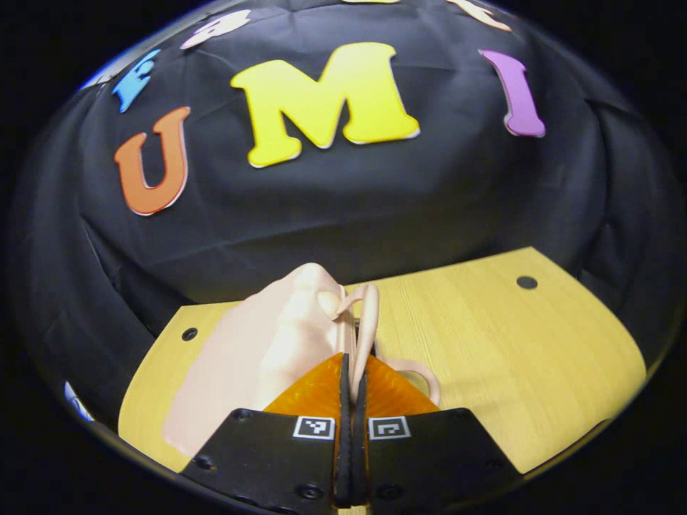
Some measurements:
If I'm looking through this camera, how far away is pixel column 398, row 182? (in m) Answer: around 0.38 meters
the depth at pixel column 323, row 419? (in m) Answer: around 0.06 meters
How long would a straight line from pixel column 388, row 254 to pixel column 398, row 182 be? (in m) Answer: around 0.17 meters
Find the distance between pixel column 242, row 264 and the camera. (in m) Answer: around 0.48 meters
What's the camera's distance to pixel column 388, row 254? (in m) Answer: around 0.47 meters
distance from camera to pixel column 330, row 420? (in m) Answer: around 0.06 meters
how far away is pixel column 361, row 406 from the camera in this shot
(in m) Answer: around 0.08 meters
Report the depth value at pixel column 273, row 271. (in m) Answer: around 0.49 meters
